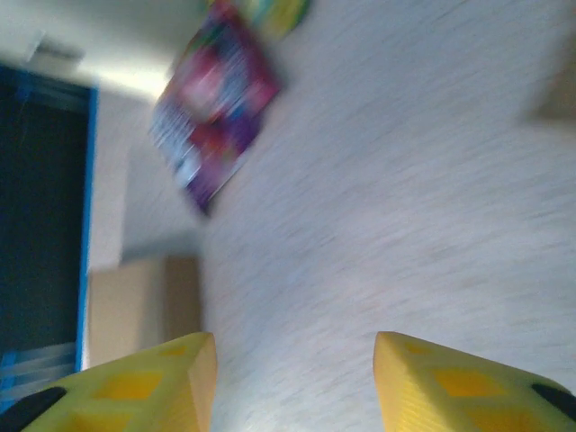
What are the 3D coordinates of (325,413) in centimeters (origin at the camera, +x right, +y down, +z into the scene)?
(2.4, 13.2, 23.8)

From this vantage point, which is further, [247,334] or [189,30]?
[189,30]

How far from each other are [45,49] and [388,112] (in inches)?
11.70

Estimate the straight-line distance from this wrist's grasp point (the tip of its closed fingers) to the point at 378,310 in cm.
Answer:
13.4

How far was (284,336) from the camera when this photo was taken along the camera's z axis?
0.266m

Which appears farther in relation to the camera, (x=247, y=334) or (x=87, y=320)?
(x=87, y=320)

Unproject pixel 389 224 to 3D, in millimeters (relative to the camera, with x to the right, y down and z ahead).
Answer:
(60, 3, 212)

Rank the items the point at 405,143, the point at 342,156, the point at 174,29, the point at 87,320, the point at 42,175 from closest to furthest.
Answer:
the point at 405,143
the point at 342,156
the point at 174,29
the point at 87,320
the point at 42,175

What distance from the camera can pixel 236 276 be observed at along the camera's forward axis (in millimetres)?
308

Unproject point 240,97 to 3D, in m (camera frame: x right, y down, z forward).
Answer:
(-0.038, -0.094, 0.272)

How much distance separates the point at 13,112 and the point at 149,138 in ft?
0.952

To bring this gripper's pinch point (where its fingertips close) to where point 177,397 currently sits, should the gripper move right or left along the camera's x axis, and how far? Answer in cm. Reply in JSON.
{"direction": "left", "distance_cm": 2.2}

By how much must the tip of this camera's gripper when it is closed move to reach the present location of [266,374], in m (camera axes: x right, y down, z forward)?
(-0.019, 0.088, 0.184)

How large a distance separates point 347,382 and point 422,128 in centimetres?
16.4

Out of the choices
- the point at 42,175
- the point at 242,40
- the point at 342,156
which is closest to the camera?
the point at 342,156

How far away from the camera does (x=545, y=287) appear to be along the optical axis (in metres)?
0.158

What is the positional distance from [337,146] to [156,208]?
26.2 cm

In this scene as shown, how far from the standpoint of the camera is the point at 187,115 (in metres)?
0.301

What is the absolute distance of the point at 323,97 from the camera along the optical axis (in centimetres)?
25.1

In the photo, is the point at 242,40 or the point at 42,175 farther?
the point at 42,175

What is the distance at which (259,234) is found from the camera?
0.291 metres

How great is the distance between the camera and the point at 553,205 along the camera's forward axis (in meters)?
0.157

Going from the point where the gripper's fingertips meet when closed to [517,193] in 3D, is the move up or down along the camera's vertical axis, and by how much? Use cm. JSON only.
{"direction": "up", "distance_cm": 4.7}

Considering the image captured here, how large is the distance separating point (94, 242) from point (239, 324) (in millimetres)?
368

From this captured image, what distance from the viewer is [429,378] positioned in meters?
0.066

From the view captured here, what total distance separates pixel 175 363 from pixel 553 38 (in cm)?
20.3

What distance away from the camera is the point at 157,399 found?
61 millimetres
